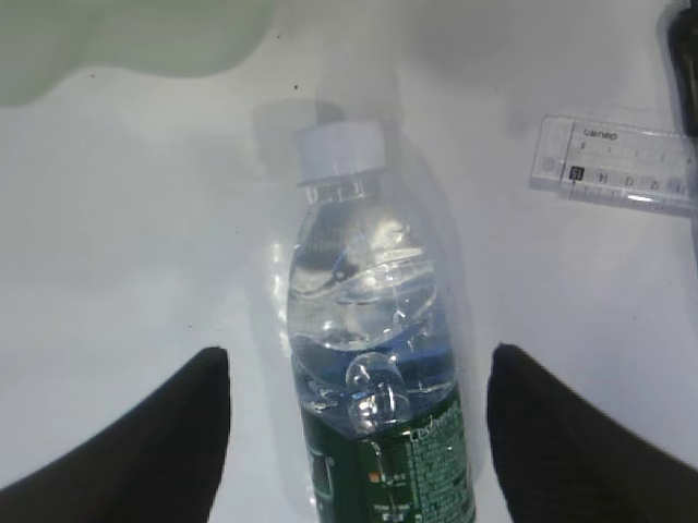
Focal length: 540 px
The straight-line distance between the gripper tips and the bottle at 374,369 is 5 cm.
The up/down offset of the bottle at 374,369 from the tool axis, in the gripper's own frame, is 3 cm down.
